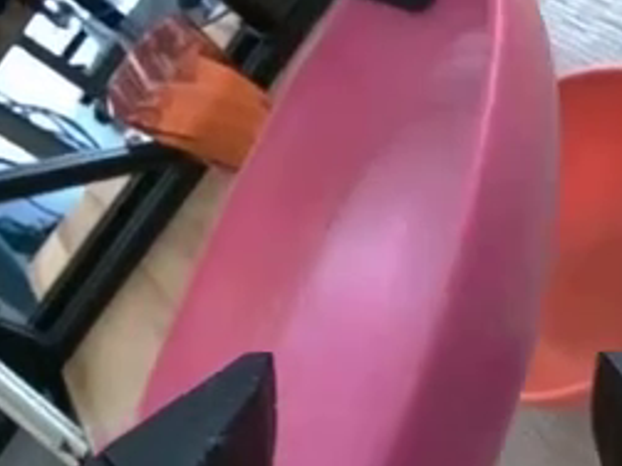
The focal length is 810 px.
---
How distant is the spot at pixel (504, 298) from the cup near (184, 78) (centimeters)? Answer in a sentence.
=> My estimate is 50.1 cm.
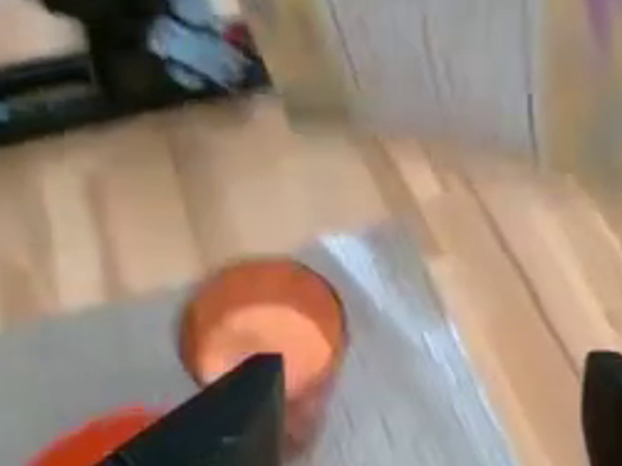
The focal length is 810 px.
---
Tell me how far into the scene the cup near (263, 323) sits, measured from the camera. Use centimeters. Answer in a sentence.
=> Its depth is about 46.9 cm.
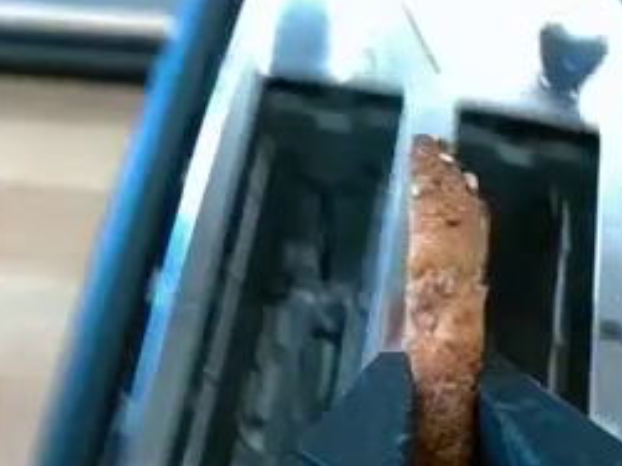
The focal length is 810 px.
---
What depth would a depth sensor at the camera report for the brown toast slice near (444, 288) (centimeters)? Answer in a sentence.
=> The brown toast slice near (444, 288) sits about 10.3 cm away.
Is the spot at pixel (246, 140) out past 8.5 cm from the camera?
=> Yes.
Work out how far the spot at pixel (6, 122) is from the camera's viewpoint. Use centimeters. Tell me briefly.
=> 39.0 cm, roughly.
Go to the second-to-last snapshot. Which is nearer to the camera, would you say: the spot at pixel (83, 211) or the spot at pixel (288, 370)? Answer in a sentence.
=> It's the spot at pixel (288, 370).
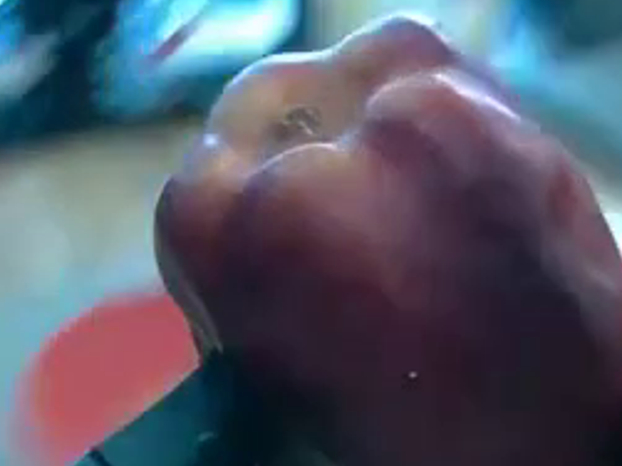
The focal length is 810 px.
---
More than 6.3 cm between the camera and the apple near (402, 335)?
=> Yes.
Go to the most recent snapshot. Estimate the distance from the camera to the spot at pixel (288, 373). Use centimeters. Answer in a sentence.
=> The depth is 8.8 cm.
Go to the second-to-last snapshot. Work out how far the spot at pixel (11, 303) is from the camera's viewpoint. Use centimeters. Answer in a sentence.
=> I'd estimate 35.7 cm.
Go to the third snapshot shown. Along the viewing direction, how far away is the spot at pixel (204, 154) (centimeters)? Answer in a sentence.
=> The depth is 18.6 cm.
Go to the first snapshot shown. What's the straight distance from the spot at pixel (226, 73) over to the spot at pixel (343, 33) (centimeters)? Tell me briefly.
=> Roughly 37.6 cm.
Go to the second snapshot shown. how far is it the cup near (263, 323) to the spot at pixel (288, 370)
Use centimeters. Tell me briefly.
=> Straight line: 3.2 cm.
